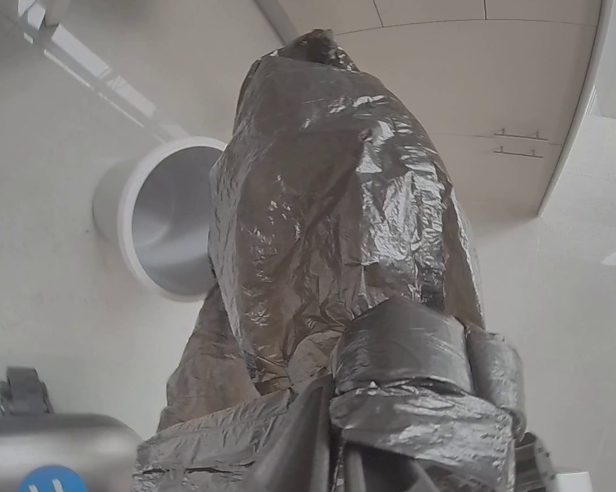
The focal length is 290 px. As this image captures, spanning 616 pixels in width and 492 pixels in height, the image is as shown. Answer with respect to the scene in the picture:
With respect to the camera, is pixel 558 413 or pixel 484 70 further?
pixel 558 413

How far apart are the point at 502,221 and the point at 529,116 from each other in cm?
52.1

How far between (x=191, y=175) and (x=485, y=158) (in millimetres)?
841

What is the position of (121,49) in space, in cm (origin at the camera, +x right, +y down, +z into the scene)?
(-35.7, -36.3, 41.9)

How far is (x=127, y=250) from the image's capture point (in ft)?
1.027

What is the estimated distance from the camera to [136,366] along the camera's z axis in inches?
23.03

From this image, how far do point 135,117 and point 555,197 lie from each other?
4.513 feet

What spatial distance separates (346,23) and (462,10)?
0.262 m

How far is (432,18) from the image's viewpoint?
1.475 ft

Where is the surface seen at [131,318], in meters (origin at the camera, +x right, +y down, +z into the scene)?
(-0.382, 0.157, 0.563)

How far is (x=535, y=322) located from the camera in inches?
31.62

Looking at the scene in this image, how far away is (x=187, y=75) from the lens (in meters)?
0.545

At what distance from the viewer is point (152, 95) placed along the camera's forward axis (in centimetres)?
49.8

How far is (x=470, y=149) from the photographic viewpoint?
0.780m

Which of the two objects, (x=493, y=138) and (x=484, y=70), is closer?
(x=484, y=70)

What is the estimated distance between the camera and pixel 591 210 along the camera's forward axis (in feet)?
2.606

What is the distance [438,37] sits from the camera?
0.489 meters

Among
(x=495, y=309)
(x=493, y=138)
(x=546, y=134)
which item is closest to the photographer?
(x=546, y=134)

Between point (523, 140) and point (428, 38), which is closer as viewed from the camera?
point (428, 38)

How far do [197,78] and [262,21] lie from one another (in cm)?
27.9

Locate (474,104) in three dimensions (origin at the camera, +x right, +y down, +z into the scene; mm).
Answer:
(423, -363, 616)

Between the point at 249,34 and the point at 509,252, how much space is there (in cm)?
112.0

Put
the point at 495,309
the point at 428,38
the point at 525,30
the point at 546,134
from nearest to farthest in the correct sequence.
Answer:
the point at 525,30
the point at 428,38
the point at 546,134
the point at 495,309
